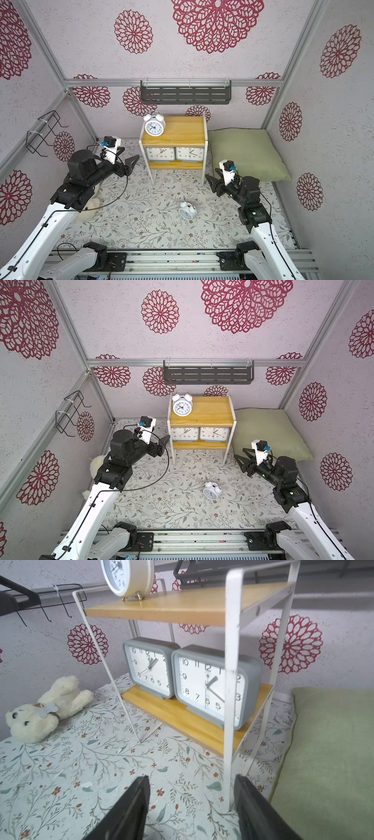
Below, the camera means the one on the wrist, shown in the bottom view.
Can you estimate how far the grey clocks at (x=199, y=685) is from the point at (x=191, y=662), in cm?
4.0 cm

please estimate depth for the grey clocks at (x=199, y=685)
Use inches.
10.8 in

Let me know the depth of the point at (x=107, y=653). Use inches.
32.3 in

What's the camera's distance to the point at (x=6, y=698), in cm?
58.5 cm

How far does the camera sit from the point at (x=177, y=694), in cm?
31.5 cm

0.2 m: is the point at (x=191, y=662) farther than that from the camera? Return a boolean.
true

